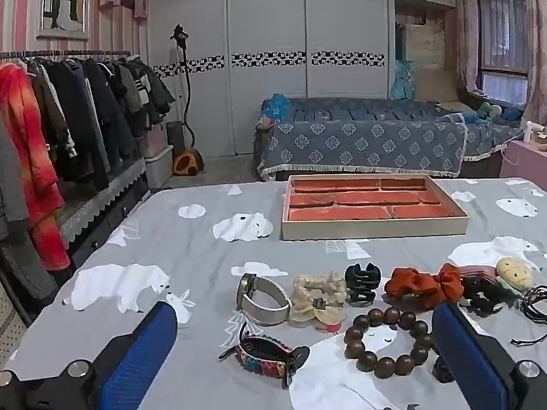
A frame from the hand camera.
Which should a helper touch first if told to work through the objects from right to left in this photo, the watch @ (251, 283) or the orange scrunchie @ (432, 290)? the orange scrunchie
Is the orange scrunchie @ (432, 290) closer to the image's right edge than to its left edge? yes
